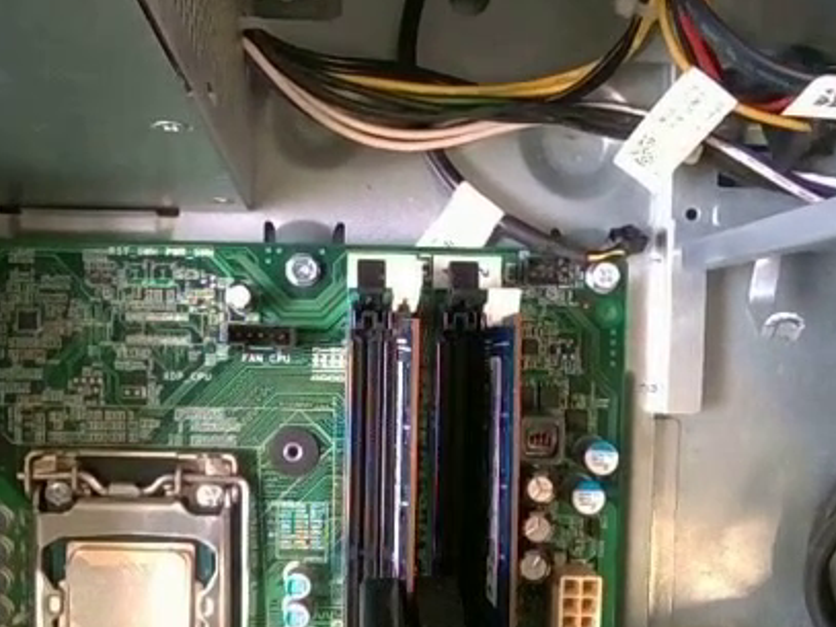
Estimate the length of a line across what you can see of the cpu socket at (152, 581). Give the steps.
True size ≈ 5.1 cm
Edge pixels: (34, 587), (247, 578)
Size in the image = √((247 − 34)² + (587 − 578)²) = 213 px
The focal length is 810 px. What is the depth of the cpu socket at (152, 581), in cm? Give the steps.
Depth = focal length × true size / size in the image = 810 × 5.1 / 213 = 19.4 cm
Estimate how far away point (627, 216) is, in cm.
20.7
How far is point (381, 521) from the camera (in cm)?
18.2
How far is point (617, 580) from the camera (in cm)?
20.7
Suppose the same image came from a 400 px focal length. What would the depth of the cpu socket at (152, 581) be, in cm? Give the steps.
Depth = focal length × true size / size in the image = 400 × 5.1 / 213 = 9.6 cm
